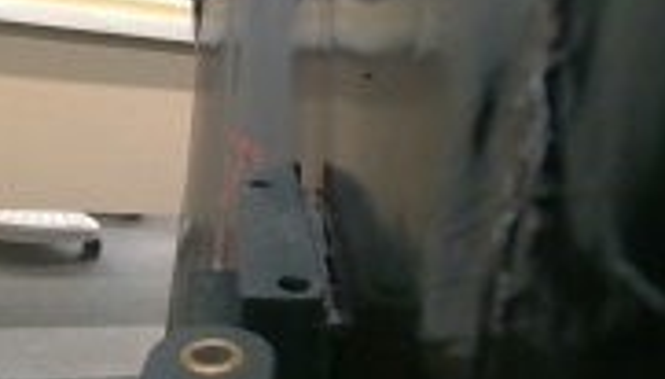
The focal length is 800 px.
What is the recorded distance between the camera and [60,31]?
135.6 cm

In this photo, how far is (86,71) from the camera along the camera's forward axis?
1.401 metres

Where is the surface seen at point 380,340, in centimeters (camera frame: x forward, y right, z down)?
(8.4, 0.5, 1.6)

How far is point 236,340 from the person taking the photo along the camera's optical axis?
76 mm

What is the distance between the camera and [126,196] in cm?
153.3

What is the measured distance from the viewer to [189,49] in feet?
4.812

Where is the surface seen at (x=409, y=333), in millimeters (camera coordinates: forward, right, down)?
(78, 7, 14)

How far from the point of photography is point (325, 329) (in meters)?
0.086

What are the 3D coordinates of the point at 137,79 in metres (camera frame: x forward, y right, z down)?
(1.449, -0.364, -0.205)

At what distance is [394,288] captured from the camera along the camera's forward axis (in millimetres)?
81

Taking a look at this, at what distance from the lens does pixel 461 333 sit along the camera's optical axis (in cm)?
6.9

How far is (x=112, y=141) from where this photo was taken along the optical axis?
4.840 feet
